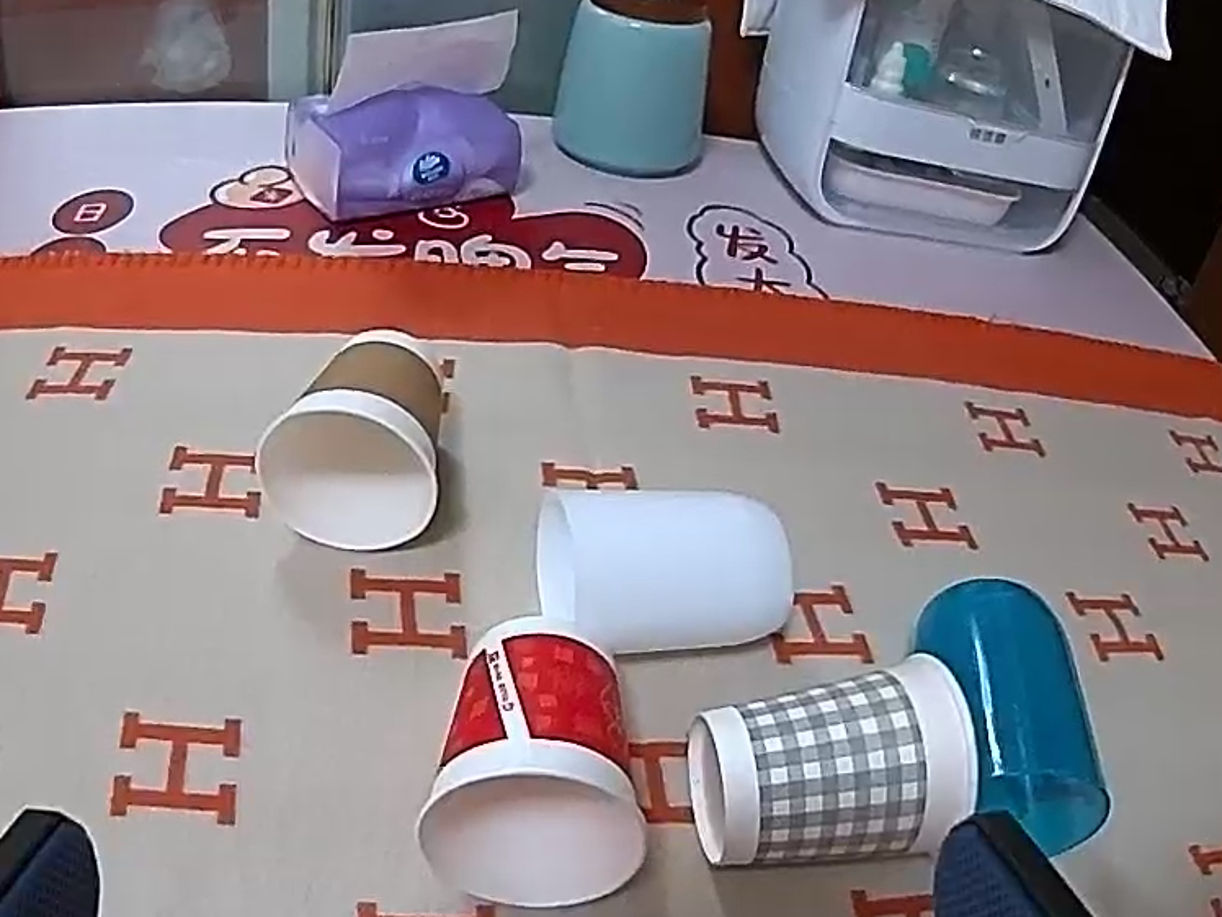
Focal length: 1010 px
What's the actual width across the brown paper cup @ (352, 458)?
7.0cm.
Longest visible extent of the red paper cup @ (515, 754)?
9.2cm.
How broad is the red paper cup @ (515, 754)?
5.9cm.
